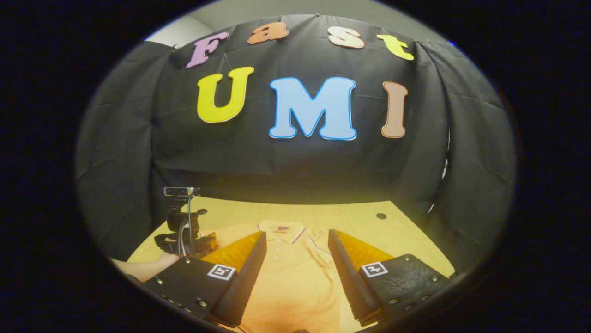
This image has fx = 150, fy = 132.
Looking at this photo, is the shirt located at (295, 277) or the spot at (316, 189) farther from where the picture was taken? Answer: spot at (316, 189)
How far does the spot at (370, 106) lie from the point of view of this shot (millimetres)? Roughly is fine. Answer: 501
If you measured from the camera, would the spot at (310, 71) or the spot at (304, 200) be closer? Answer: spot at (310, 71)
Give me the range from the camera to the spot at (376, 135). [millimetres] Roughly is fine. Answer: 544
How far away from the viewer does the spot at (199, 80) sit (millimetres)? Roughly is fine. Answer: 503
